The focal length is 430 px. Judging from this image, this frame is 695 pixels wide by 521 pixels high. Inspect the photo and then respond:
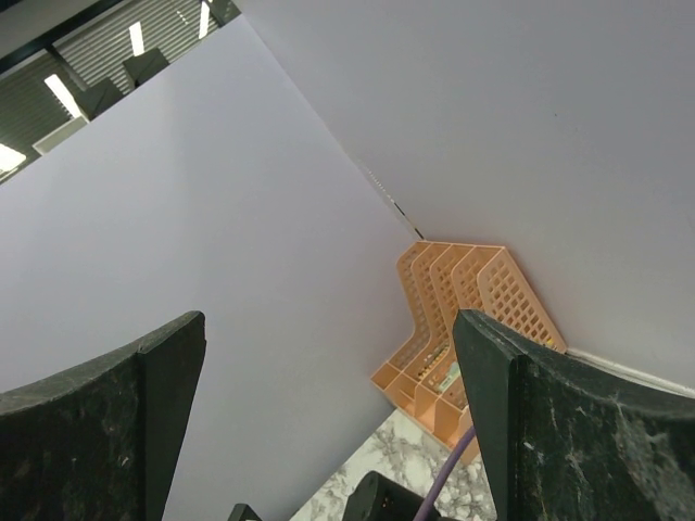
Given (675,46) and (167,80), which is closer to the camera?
(675,46)

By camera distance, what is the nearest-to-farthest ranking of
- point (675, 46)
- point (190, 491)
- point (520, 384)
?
point (520, 384)
point (675, 46)
point (190, 491)

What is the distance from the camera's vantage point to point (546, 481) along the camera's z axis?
83mm

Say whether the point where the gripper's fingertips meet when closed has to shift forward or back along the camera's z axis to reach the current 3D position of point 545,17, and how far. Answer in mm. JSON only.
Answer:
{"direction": "forward", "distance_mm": 284}

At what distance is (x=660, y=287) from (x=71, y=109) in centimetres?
284.7

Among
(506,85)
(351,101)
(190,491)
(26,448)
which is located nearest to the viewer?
(26,448)

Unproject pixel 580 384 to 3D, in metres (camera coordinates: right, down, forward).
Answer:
(0.043, 0.023, 0.079)

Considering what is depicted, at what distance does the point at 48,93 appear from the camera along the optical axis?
2.350 metres

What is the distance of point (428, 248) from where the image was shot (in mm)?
1001

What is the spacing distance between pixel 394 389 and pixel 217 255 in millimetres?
505

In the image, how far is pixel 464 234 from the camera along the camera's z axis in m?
0.899

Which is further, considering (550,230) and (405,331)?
(405,331)

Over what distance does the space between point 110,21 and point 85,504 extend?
303.3 centimetres

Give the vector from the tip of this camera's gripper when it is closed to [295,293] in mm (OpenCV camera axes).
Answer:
(-117, 54, 845)

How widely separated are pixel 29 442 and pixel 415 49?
657mm

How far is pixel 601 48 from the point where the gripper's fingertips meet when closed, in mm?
431

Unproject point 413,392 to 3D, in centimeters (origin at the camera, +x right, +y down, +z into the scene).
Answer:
(14.2, 29.0, 95.3)

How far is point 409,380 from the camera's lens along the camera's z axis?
0.970 metres

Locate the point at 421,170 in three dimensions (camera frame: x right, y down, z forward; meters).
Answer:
(0.143, -0.181, 0.844)

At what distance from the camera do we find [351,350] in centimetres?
105.4

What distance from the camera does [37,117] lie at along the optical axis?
7.687 feet

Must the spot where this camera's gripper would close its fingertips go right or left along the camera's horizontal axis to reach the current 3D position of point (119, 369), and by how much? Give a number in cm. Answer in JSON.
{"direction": "left", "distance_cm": 4.3}

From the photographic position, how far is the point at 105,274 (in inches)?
33.78

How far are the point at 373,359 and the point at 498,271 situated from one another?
425 millimetres

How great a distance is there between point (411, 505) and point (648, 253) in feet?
1.453

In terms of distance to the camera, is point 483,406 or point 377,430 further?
point 377,430

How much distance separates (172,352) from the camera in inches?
4.64
